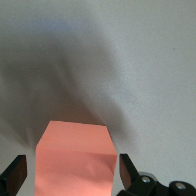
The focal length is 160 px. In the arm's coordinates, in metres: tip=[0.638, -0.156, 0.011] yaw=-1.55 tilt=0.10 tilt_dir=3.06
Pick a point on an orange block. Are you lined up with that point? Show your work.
Orange block: pixel (74, 151)
Going straight down, the gripper lands at: (73, 156)
Offset right in the image ≈ 0.004 m
Offset up in the image ≈ 0.031 m
Image right, in the arm's axes = (cos(yaw), sin(yaw)) = (cos(-1.55), sin(-1.55)) = (0.021, -1.000)
Image up, in the arm's axes = (-sin(yaw), cos(yaw)) = (1.000, 0.021)
Move = offset right · image right + offset up · image up = 0.004 · (0.021, -1.000) + 0.031 · (1.000, 0.021) = (0.031, -0.003) m
Goal = tip + move = (0.638, -0.156) + (0.031, -0.003) = (0.669, -0.159) m
Length of the move = √(0.031² + (-0.003)²) = 0.031 m
Lined up (within 0.02 m)? 0.031 ≥ 0.02, so no
